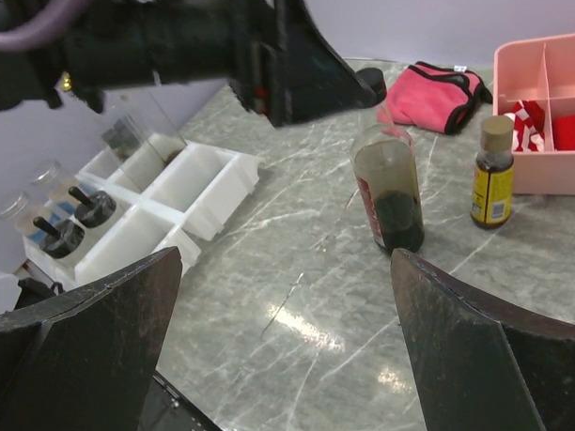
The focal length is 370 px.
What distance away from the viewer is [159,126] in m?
0.658

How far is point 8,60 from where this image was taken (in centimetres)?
22.5

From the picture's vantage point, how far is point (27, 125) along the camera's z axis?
2.287 feet

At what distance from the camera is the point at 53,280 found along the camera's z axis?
2.134ft

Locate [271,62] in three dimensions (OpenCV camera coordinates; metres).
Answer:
(-0.010, -0.100, 0.241)

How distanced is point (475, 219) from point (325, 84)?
30.1 cm

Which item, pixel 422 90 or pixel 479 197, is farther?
pixel 422 90

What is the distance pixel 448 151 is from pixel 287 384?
1.324ft

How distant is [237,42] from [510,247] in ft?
1.266

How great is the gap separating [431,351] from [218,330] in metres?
0.441

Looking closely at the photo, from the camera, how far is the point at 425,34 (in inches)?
26.84

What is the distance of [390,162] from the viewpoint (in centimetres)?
35.4

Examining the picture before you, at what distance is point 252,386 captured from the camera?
44.1 cm

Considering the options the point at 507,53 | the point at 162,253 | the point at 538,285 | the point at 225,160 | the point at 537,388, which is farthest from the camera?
the point at 225,160

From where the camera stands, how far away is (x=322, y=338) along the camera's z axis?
0.447 m

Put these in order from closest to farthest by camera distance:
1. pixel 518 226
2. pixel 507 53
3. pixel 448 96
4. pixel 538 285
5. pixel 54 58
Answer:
pixel 54 58, pixel 538 285, pixel 518 226, pixel 507 53, pixel 448 96

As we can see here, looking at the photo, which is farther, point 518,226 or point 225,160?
point 225,160

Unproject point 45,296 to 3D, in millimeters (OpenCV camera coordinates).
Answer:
(-330, 110, 507)

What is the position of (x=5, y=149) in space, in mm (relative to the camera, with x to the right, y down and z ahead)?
(-518, -121, 682)

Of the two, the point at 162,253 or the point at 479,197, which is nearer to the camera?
the point at 162,253

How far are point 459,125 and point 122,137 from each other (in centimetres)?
62.7

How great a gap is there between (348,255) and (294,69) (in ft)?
1.015

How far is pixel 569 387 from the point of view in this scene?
52 millimetres
